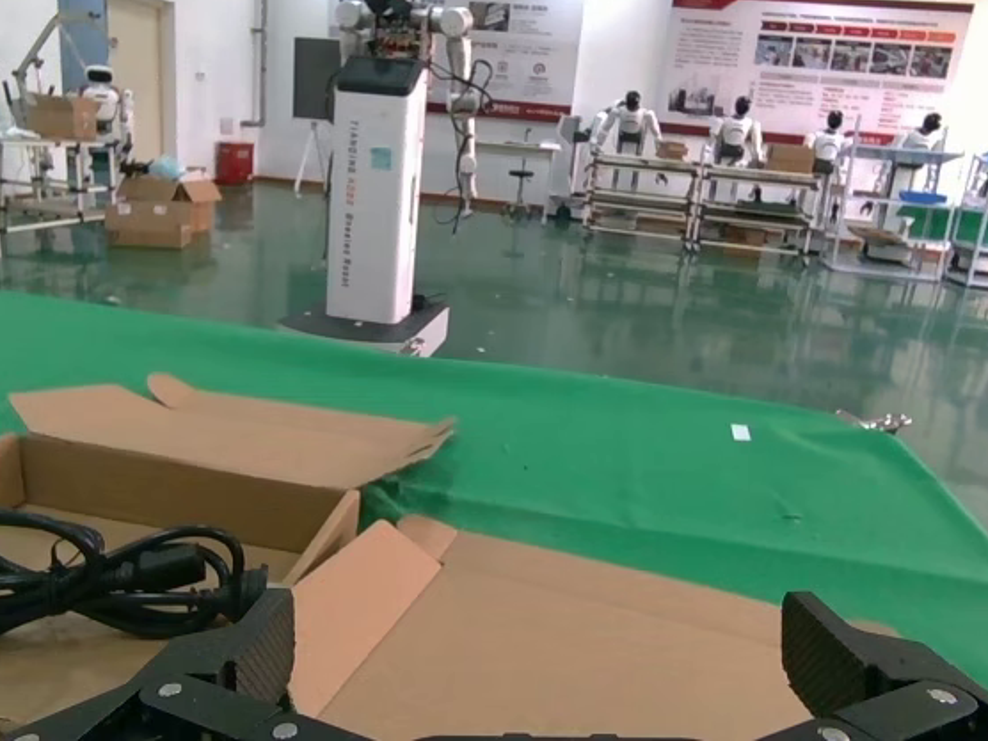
The box located at 57,118 — how wide is it in reality?
[A] 1.3m
[B] 0.1m
[C] 0.6m
[D] 0.3m
Answer: [D] 0.3m
